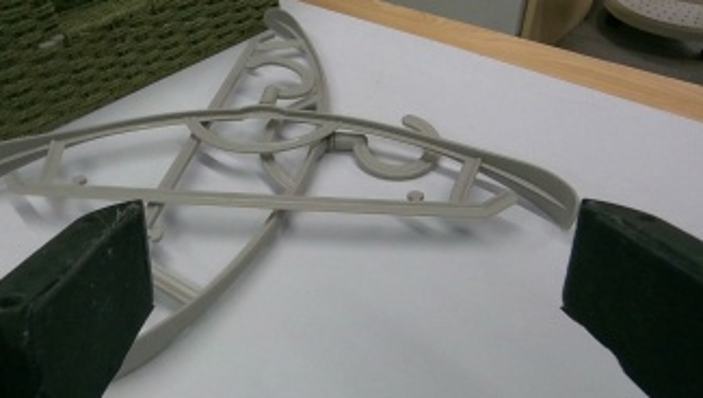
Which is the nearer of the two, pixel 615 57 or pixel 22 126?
pixel 22 126

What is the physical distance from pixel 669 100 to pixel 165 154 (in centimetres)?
41.9

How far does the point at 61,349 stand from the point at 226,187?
275 millimetres

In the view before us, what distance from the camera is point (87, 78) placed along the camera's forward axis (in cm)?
39.4

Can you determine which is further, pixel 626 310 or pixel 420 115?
pixel 420 115

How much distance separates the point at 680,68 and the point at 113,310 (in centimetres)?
187.7

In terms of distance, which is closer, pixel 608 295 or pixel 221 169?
pixel 608 295

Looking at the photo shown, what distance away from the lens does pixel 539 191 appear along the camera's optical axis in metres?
0.298

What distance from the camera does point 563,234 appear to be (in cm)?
29.3

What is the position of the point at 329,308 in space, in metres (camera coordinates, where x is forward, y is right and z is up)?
(0.258, -0.012, -0.060)

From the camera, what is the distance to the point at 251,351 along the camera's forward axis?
23.9cm

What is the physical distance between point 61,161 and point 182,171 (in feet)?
0.375

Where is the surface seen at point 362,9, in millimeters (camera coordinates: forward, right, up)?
(573, 13, 232)

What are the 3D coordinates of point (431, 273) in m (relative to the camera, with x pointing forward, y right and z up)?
(0.274, 0.045, -0.043)

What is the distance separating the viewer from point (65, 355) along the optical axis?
6.3cm

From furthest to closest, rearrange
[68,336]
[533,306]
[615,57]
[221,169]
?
[615,57] > [221,169] > [533,306] > [68,336]

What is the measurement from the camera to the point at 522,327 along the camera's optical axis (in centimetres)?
24.9

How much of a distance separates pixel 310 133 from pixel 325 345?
0.540ft

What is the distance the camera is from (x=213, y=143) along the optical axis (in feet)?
1.149

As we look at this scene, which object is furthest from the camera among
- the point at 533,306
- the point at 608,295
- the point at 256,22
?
the point at 256,22

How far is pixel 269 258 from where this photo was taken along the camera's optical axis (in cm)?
28.3

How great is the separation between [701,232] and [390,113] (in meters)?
0.220

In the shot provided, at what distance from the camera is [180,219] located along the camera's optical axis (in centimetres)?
30.9
